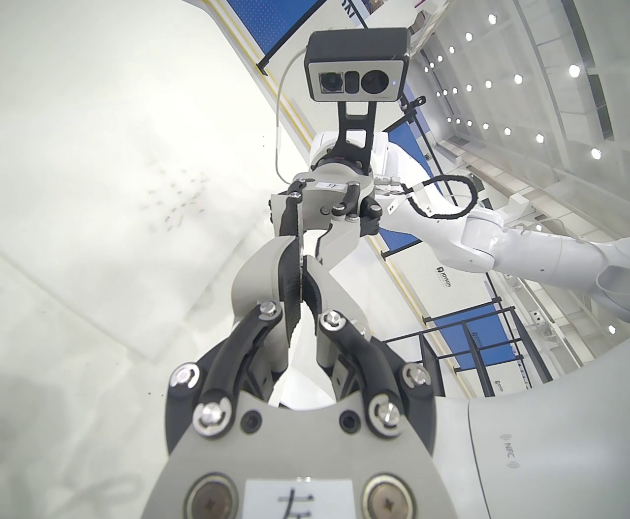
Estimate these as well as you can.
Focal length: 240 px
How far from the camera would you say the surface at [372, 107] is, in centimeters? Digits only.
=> 18.9
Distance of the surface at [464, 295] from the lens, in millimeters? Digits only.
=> 3708
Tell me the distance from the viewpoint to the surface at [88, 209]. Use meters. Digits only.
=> 0.180
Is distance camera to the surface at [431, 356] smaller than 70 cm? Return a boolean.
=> false
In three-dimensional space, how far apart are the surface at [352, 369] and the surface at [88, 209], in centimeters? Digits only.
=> 23.0
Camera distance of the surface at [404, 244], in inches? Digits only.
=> 140.1
